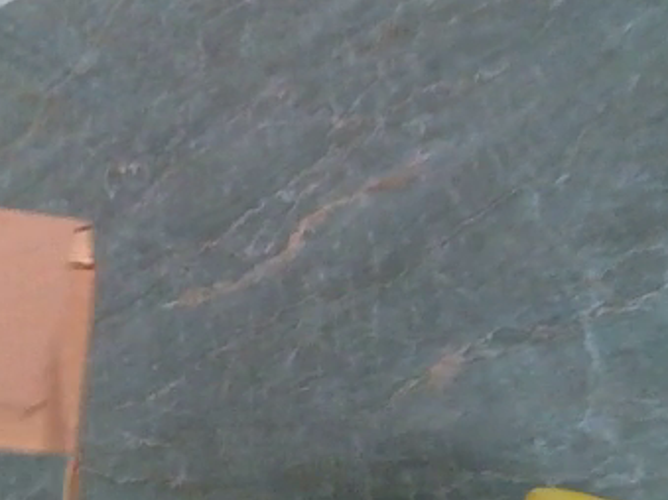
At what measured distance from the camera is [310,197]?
16.26 inches

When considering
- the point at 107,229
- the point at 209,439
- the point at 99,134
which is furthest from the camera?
the point at 99,134

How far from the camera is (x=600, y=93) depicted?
33.8 cm

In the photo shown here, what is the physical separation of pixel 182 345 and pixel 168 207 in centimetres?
9.6

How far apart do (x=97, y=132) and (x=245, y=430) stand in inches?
10.95

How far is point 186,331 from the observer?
43.4 cm

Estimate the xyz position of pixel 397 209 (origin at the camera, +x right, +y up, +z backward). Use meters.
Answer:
(0.029, 0.020, -0.378)

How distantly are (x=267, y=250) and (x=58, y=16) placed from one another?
381 millimetres

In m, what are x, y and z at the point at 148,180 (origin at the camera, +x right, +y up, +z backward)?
(-0.123, 0.046, -0.501)

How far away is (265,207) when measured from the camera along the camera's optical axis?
0.431 metres

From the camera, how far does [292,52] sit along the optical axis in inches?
18.14

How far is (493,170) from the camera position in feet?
1.165

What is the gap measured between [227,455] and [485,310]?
5.93 inches

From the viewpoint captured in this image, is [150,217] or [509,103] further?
[150,217]

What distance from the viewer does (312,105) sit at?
43.5 cm

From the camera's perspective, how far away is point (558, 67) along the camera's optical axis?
354 millimetres

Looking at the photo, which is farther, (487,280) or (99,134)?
(99,134)

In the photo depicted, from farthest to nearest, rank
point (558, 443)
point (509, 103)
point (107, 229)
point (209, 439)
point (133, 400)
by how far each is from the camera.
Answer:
1. point (107, 229)
2. point (133, 400)
3. point (209, 439)
4. point (509, 103)
5. point (558, 443)

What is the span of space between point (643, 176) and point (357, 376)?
0.483ft

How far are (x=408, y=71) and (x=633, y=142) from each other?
12.4 cm

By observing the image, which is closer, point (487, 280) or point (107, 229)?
point (487, 280)

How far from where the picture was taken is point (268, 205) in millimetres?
429

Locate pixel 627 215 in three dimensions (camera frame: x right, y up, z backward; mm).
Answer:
(113, 14, -314)
